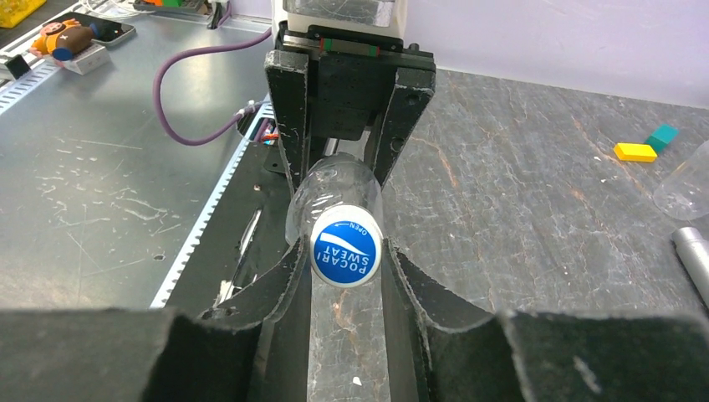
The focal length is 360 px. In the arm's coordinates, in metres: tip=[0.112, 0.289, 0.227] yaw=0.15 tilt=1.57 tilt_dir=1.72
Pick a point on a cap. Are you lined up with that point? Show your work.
Cap: pixel (345, 238)
Going straight down, the gripper lands at: (348, 242)
Error right in the picture ≈ -0.003 m
Error up in the picture ≈ -0.007 m
Picture right, in the arm's axes = (cos(yaw), sin(yaw)) = (cos(0.15), sin(0.15)) = (0.989, 0.149)
Picture up, in the arm's axes = (-sin(yaw), cos(yaw)) = (-0.149, 0.989)
Move = error right × picture right + error up × picture up = -0.003 × (0.989, 0.149) + (-0.007) × (-0.149, 0.989) = (-0.002, -0.007) m
Goal = tip + move = (0.112, 0.289) + (-0.002, -0.007) = (0.110, 0.282) m
Distance to move = √((-0.002)² + (-0.007)²) = 0.007 m
Lined up (within 0.02 m)? 0.007 < 0.02, so yes
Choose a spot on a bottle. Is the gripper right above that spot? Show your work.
Bottle: pixel (335, 213)
Going straight down, the gripper lands at: (348, 242)
Error right in the picture ≈ -0.007 m
Error up in the picture ≈ 0.003 m
Picture right, in the arm's axes = (cos(yaw), sin(yaw)) = (cos(0.15), sin(0.15)) = (0.989, 0.149)
Picture up, in the arm's axes = (-sin(yaw), cos(yaw)) = (-0.149, 0.989)
Move = error right × picture right + error up × picture up = -0.007 × (0.989, 0.149) + 0.003 × (-0.149, 0.989) = (-0.007, 0.002) m
Goal = tip + move = (0.112, 0.289) + (-0.007, 0.002) = (0.105, 0.291) m
Distance to move = √((-0.007)² + 0.002²) = 0.007 m
Lined up (within 0.02 m)? 0.007 < 0.02, so yes
